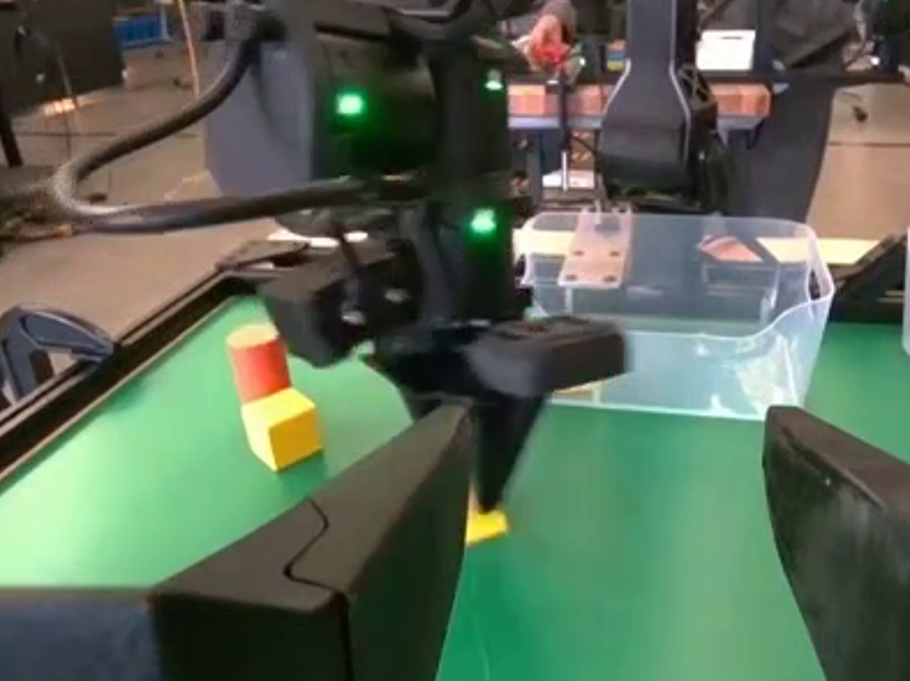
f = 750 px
[request] What is the depth gap between the gripper fingertips and the yellow block at pixel (282, 425), along the approach direction only, in mm? Just the number.
[reply] 259
[request] With respect to the gripper, is the yellow block at pixel (282, 425) located on the left or on the right?
[reply] left
